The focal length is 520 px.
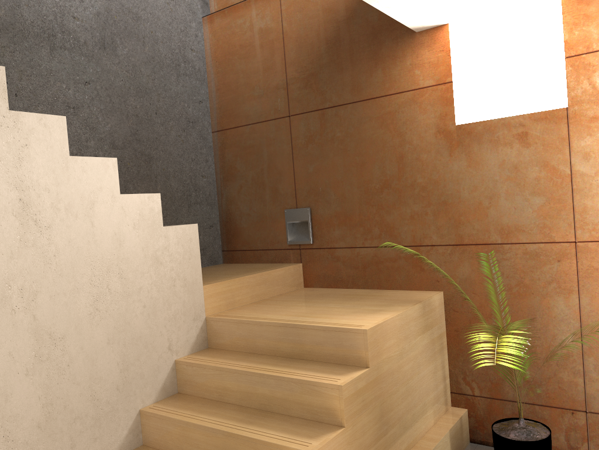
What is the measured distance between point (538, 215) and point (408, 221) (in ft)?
2.51

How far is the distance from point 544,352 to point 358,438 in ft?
4.20

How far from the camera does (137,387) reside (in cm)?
260

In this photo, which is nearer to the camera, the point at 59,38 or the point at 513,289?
the point at 513,289

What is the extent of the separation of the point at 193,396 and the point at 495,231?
1915 millimetres

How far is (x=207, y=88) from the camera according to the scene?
4227mm

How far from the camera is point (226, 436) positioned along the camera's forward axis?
7.42ft

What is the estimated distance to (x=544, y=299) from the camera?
9.42 ft

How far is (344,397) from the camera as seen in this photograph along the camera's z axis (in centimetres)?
220

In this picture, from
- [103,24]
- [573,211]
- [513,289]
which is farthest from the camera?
[103,24]

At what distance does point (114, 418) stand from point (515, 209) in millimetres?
2374

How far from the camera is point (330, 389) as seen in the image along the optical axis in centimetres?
223

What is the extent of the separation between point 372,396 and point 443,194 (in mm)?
1351

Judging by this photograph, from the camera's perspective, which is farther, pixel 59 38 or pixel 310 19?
pixel 310 19

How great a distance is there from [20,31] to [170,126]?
1160 mm

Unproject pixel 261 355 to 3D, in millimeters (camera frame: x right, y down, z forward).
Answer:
(-204, 691, 2755)

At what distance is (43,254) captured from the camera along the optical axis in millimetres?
2243

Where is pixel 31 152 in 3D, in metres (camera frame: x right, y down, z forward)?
(-1.15, -0.31, 2.22)

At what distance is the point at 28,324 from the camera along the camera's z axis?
2176 millimetres

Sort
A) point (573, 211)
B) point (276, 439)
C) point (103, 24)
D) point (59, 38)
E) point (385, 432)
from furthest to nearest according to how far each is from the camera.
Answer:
1. point (103, 24)
2. point (59, 38)
3. point (573, 211)
4. point (385, 432)
5. point (276, 439)

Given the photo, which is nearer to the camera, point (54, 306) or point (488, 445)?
point (54, 306)

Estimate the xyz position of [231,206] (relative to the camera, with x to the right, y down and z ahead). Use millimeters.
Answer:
(-543, -148, 4169)

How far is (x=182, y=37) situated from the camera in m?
4.03
